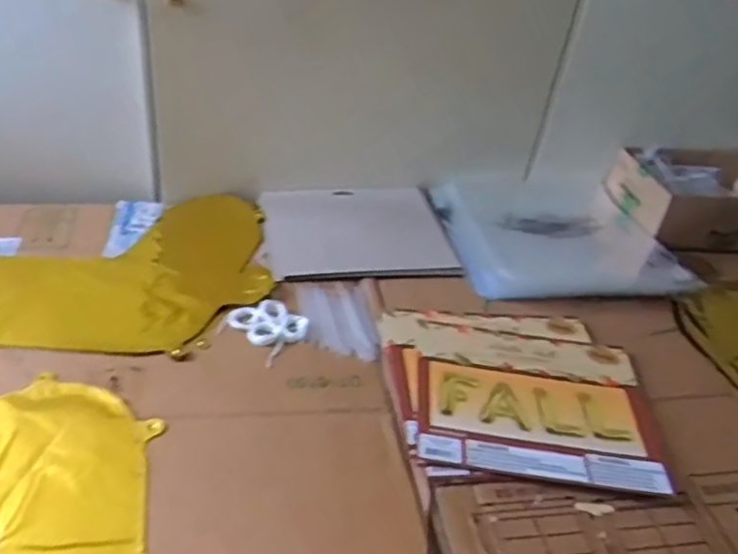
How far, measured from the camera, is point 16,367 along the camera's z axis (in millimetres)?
543

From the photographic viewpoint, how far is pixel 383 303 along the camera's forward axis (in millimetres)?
679

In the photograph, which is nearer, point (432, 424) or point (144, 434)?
point (144, 434)

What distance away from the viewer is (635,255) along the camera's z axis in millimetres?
832

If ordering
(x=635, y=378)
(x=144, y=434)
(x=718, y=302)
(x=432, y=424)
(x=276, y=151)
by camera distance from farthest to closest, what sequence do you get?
(x=276, y=151)
(x=718, y=302)
(x=635, y=378)
(x=432, y=424)
(x=144, y=434)

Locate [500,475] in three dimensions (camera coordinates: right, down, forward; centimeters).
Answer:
(10.0, 15.4, 53.0)

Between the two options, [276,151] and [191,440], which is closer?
[191,440]

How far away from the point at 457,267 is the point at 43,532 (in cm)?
47.9

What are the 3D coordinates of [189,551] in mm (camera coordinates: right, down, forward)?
(-120, 183, 438)

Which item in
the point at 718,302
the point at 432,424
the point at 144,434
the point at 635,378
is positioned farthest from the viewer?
the point at 718,302

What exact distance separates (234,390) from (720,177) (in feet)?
2.739

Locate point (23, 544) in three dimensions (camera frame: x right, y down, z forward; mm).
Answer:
(-228, 177, 423)

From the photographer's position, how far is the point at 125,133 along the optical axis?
29.49 inches

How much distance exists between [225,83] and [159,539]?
56.4 centimetres

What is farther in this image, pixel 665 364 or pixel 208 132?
pixel 208 132

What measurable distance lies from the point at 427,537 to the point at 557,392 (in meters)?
0.196

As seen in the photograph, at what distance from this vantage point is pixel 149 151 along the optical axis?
0.761m

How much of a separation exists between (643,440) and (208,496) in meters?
0.362

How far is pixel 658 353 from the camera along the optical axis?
0.693 metres

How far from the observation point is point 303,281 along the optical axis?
674 mm

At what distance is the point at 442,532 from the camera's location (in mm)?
490

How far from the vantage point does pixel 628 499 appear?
54.0 centimetres

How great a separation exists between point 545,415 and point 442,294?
0.557ft
